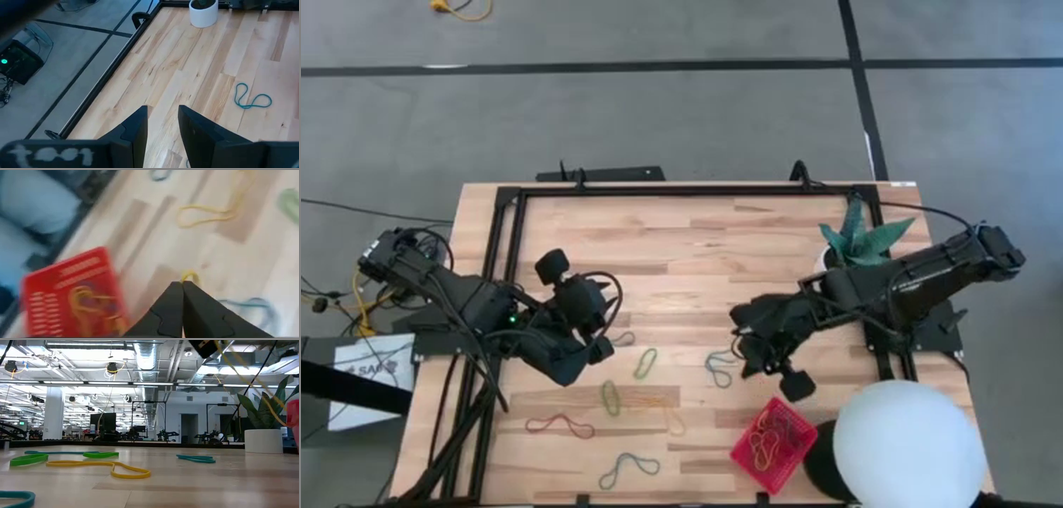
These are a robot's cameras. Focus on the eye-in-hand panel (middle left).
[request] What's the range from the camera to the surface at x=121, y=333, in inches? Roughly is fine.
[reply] Approx. 12 in
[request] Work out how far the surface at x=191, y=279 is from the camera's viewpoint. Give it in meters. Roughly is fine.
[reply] Approx. 0.31 m
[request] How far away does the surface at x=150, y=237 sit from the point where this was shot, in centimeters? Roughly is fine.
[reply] Approx. 34 cm
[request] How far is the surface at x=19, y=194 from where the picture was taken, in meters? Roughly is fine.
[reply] Approx. 0.69 m
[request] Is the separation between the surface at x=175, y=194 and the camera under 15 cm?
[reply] No
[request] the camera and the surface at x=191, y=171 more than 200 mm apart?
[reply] Yes
